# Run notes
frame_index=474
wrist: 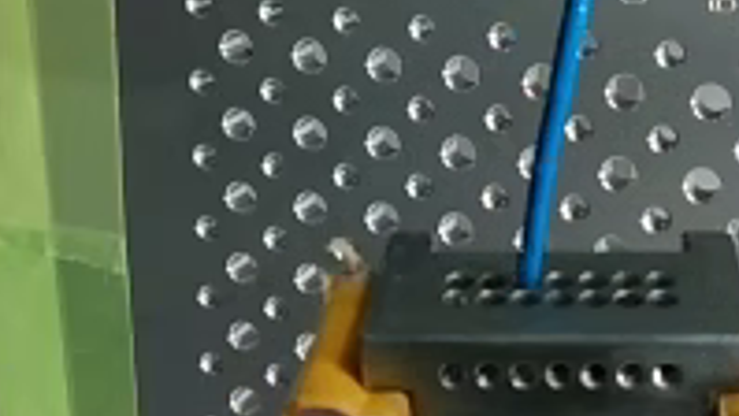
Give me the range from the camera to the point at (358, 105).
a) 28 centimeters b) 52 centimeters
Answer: a) 28 centimeters
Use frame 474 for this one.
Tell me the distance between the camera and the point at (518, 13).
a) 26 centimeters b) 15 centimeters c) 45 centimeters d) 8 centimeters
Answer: a) 26 centimeters
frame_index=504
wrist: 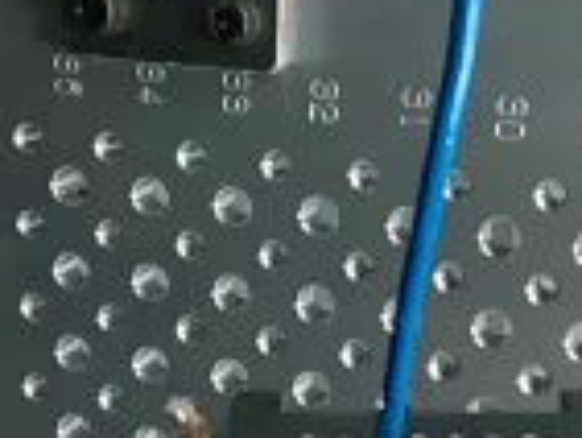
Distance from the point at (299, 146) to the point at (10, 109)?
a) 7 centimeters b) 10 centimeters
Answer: a) 7 centimeters
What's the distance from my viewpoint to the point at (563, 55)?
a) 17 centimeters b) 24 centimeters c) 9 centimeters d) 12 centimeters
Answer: b) 24 centimeters
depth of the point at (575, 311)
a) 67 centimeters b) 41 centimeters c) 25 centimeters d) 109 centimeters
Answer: c) 25 centimeters
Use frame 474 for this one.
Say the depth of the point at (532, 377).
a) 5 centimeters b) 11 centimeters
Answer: b) 11 centimeters
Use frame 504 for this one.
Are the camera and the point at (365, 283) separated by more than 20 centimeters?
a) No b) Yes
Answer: b) Yes
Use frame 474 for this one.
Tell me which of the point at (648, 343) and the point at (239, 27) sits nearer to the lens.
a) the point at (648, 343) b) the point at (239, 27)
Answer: a) the point at (648, 343)
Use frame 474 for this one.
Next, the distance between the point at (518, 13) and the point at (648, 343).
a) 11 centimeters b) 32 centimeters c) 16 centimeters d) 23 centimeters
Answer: c) 16 centimeters
